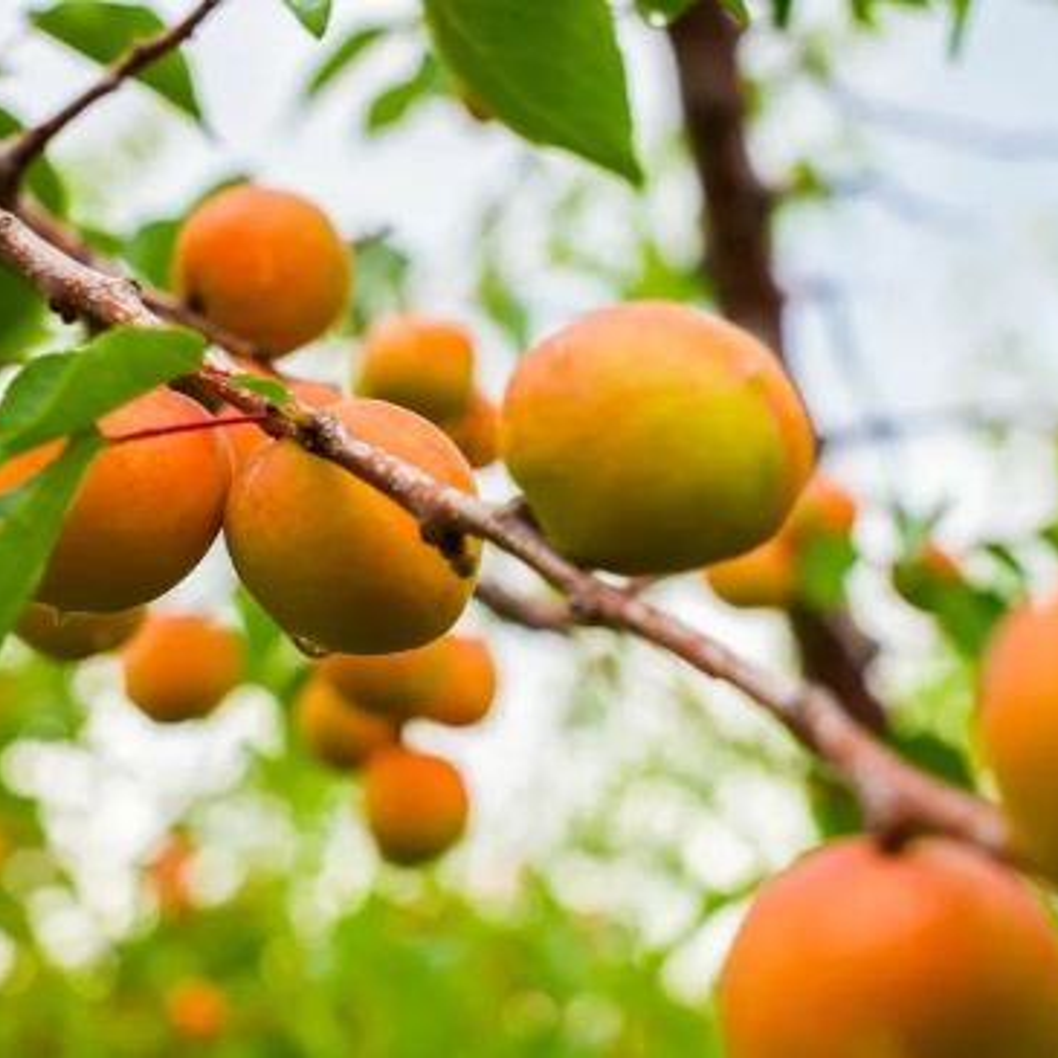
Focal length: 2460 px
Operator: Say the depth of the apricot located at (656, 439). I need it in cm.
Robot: Around 36 cm.
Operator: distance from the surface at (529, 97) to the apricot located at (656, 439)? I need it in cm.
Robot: Around 14 cm.
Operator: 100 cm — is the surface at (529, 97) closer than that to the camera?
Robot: Yes.
